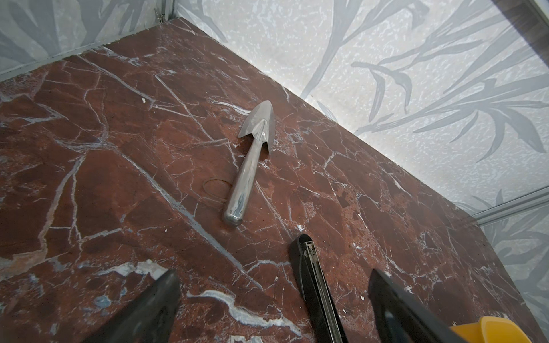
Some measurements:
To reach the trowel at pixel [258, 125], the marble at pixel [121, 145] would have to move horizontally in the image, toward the right.
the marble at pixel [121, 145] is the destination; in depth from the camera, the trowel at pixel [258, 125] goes closer
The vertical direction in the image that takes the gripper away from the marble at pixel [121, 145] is down.
